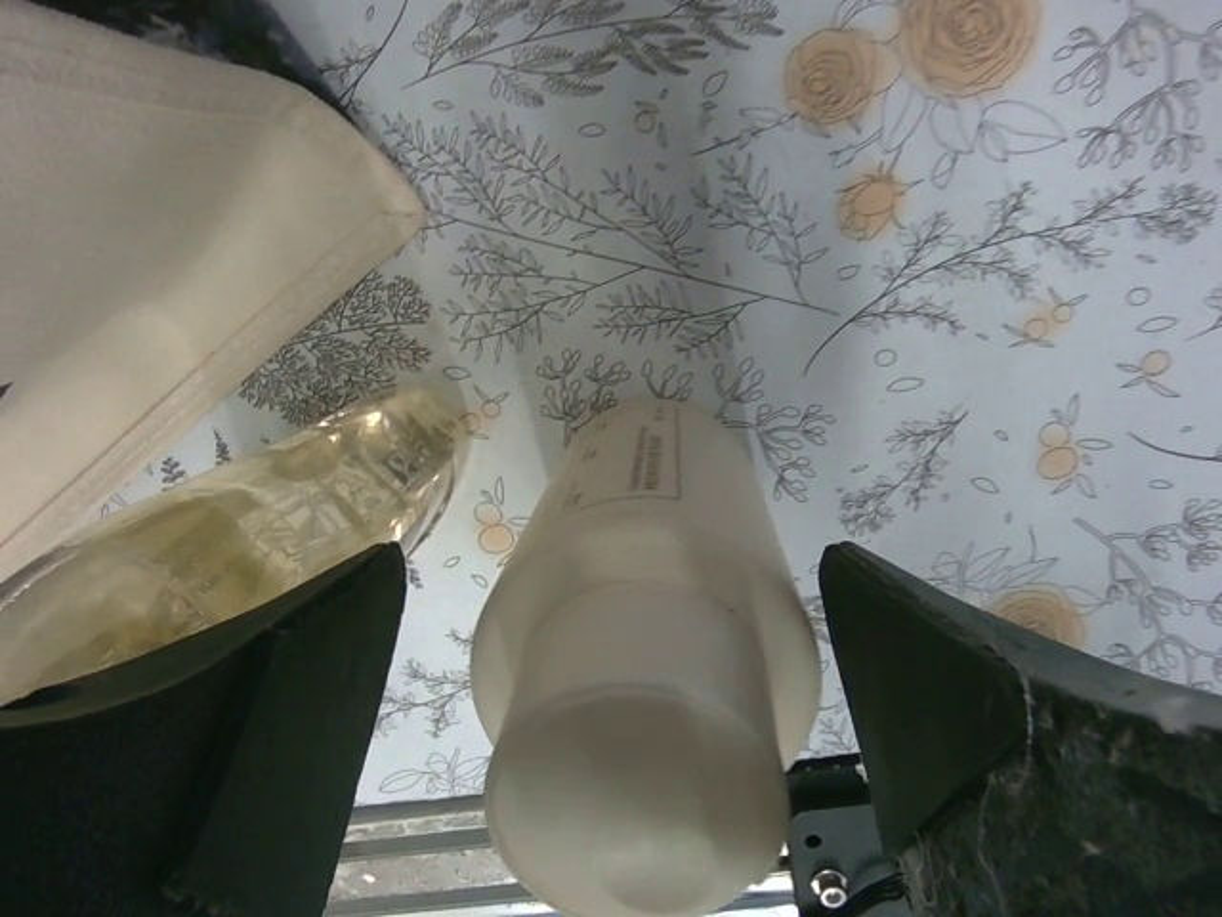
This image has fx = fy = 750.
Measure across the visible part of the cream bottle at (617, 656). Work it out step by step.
Real size ≈ 6.6 cm
Edge pixels: (472, 656), (818, 656)
Apparent size = 818 - 472 = 346 px
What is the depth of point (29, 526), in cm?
28.1
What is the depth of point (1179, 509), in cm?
25.0
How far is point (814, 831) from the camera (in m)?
0.285
